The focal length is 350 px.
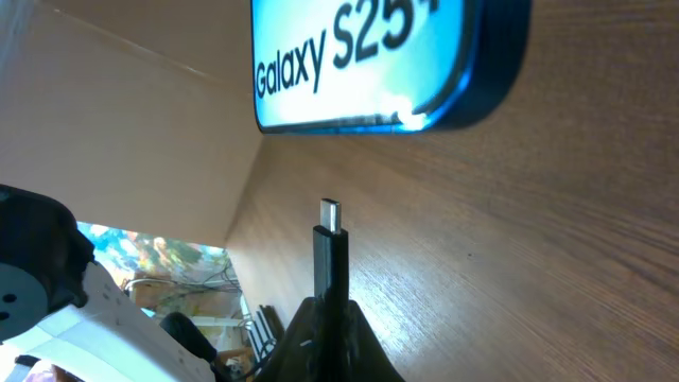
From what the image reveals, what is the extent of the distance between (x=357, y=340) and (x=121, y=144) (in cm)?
82.3

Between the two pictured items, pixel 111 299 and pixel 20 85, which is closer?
pixel 111 299

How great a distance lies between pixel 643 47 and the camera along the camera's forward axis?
0.250 m

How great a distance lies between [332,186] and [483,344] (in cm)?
31.8

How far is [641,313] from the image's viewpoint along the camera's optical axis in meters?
0.215

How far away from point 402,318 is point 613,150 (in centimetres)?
24.3

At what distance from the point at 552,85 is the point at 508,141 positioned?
58 mm

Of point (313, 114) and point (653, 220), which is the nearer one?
point (313, 114)

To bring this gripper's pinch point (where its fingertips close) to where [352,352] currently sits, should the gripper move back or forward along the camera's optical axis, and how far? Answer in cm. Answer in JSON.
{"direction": "back", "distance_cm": 3.1}

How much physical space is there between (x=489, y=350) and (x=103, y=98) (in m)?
0.793

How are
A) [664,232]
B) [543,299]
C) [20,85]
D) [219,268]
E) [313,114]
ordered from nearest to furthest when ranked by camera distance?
1. [313,114]
2. [664,232]
3. [543,299]
4. [20,85]
5. [219,268]

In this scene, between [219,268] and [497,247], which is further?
[219,268]

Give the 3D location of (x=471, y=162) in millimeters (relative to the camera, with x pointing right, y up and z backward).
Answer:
(136, 27, -345)

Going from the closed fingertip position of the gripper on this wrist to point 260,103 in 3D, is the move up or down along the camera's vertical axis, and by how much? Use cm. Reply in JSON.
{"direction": "up", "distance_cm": 5.7}

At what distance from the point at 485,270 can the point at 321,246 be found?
258mm

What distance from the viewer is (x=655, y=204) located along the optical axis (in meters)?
0.223

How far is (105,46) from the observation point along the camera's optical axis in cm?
66.4

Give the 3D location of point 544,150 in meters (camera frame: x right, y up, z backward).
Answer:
(0.176, 0.034, -0.289)

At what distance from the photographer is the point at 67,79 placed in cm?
65.9

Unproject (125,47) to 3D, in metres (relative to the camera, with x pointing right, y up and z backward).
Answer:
(-0.419, 0.283, -0.678)

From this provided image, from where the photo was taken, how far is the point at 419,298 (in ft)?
1.167

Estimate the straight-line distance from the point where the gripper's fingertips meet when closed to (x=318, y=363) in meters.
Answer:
0.031

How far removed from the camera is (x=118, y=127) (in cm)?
72.1

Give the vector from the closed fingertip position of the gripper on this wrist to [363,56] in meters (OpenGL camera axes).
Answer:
(0.004, 0.054, 0.046)

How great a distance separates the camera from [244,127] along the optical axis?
2.718ft

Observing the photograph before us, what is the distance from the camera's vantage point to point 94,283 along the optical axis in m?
0.274

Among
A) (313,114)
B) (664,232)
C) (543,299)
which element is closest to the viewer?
(313,114)
